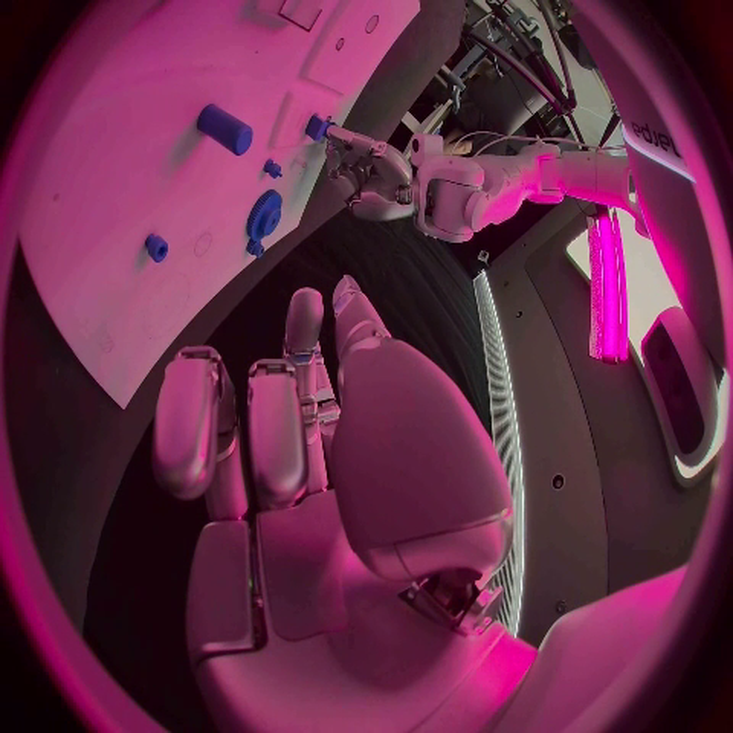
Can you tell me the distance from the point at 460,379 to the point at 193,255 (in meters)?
1.595

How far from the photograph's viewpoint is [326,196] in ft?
1.470

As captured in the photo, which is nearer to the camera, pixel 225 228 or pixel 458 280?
pixel 225 228

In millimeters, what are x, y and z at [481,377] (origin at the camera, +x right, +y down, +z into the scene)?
(1194, 99, 1804)

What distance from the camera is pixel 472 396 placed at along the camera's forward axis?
1503mm

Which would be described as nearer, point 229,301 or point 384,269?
point 229,301

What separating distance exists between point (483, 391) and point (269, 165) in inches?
80.35

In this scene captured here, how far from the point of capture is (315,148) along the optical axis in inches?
9.30

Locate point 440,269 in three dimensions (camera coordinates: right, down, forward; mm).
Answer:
(823, -786, 1918)

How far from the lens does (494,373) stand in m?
1.906

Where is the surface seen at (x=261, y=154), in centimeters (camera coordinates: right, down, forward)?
(-10.1, -17.3, 15.4)

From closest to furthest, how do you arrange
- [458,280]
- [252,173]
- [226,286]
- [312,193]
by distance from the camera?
[252,173]
[226,286]
[312,193]
[458,280]

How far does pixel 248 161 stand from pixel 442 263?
2.262 meters

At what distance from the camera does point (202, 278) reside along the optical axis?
18.8 cm

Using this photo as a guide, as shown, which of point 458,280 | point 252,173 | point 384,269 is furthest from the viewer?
point 458,280

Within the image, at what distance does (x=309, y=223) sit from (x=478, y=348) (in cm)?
206.4

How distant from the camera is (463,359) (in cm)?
159.5

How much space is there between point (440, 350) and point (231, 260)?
4.431 ft

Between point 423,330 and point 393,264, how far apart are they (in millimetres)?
405

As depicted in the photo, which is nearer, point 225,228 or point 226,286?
point 225,228

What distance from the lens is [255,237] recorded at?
0.762ft

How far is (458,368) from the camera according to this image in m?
1.485

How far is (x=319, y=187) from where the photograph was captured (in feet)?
1.207
